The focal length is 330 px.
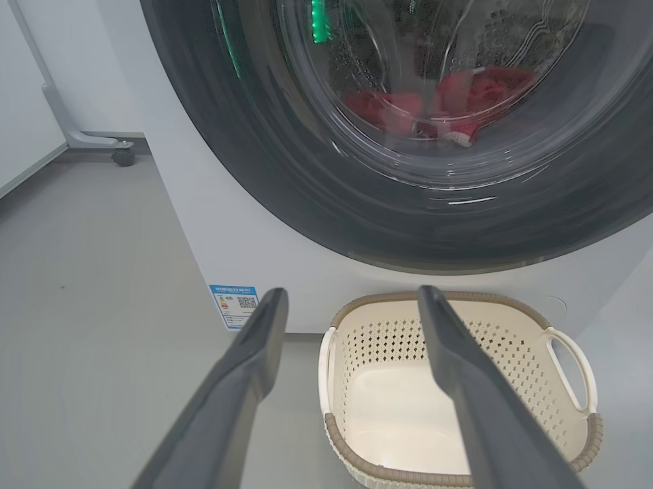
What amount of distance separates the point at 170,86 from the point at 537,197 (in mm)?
331

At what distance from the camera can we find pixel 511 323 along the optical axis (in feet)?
1.343

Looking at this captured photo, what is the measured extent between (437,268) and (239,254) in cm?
22.8

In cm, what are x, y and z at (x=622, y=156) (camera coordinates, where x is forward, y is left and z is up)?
(25.5, -24.4, 7.3)

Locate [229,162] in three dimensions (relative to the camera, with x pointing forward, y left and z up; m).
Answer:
(0.291, 0.083, 0.070)

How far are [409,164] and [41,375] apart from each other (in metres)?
0.588

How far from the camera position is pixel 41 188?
895 millimetres

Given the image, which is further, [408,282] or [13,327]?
[13,327]

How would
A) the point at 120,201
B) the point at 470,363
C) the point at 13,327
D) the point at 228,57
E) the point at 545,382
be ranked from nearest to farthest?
the point at 470,363 < the point at 228,57 < the point at 545,382 < the point at 13,327 < the point at 120,201

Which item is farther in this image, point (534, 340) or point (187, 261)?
point (187, 261)

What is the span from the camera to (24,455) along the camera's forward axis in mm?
415

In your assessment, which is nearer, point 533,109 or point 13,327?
point 533,109

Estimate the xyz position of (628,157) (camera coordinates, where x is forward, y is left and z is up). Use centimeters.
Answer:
(25.3, -24.7, 7.2)

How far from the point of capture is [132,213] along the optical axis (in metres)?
0.799

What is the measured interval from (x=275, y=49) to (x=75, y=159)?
104.1 centimetres

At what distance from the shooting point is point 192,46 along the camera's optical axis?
22.9 cm

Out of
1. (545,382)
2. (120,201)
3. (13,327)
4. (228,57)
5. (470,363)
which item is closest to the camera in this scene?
(470,363)

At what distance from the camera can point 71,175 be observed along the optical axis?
946mm

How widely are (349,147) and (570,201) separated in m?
0.204

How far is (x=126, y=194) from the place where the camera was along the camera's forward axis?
865mm

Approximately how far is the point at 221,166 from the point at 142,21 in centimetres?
12.6

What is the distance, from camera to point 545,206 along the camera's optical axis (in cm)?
29.0

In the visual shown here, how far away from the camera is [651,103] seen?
0.232 meters
